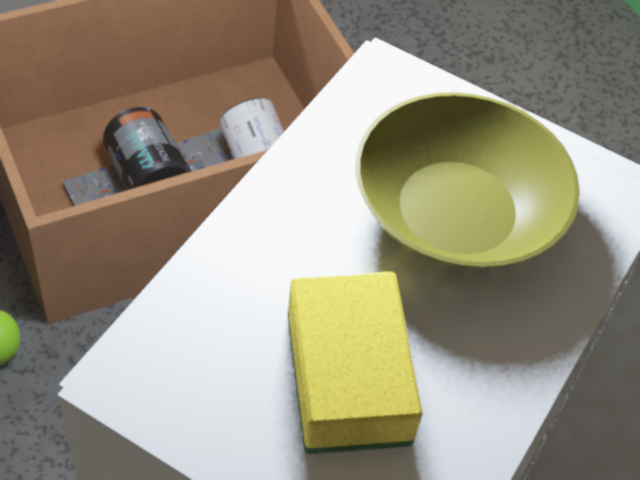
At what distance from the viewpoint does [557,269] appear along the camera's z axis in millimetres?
661

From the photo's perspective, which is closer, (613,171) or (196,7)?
(613,171)

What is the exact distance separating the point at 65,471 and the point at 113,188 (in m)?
0.35

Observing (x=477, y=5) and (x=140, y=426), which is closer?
(x=140, y=426)

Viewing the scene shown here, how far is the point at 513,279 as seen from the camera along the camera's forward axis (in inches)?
25.77

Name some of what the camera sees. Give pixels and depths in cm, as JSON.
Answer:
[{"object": "can", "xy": [142, 148], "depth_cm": 124.9}, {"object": "bowl", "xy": [467, 180], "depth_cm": 69.2}]

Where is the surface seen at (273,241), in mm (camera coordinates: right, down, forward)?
(-27, 1, 657)

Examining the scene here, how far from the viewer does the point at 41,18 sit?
1269 mm

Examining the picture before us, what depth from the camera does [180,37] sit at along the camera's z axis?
1385mm

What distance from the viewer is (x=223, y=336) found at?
0.62 metres

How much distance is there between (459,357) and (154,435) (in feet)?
0.56

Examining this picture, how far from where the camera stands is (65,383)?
0.59 metres

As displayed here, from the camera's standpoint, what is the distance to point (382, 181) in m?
0.67

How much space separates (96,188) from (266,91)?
0.872ft

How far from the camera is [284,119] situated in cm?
141.9

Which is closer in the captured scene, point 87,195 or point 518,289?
point 518,289

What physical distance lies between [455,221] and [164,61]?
2.658 feet

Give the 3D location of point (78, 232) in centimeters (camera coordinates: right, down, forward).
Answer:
(-23.8, -0.7, 111.7)
